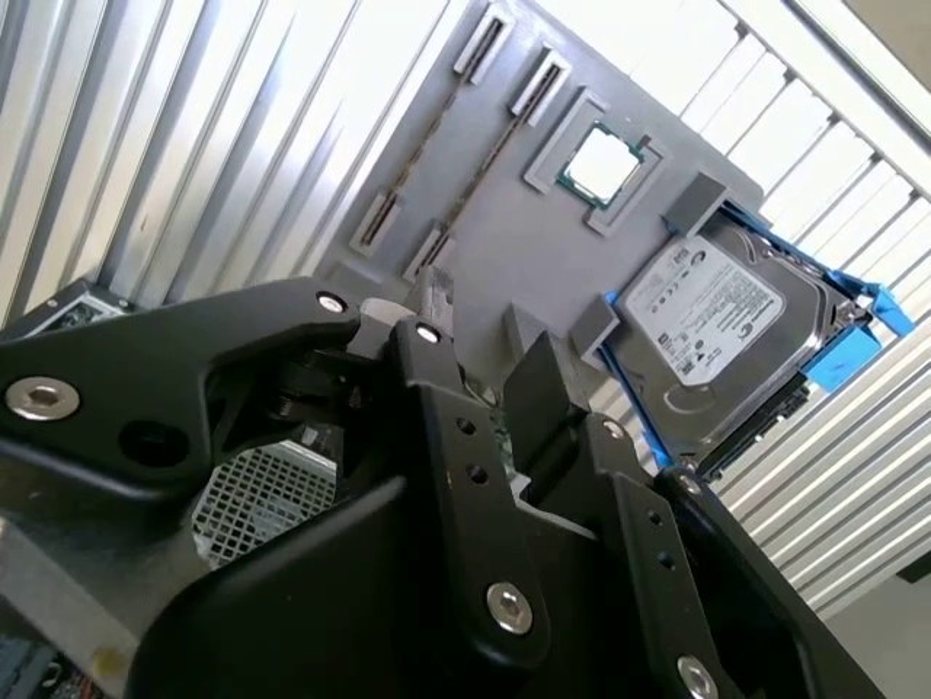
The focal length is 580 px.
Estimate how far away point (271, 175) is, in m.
0.334
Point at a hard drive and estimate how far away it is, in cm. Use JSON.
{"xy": [725, 316], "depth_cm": 27.6}
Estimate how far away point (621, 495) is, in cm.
9.4
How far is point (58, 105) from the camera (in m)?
0.313
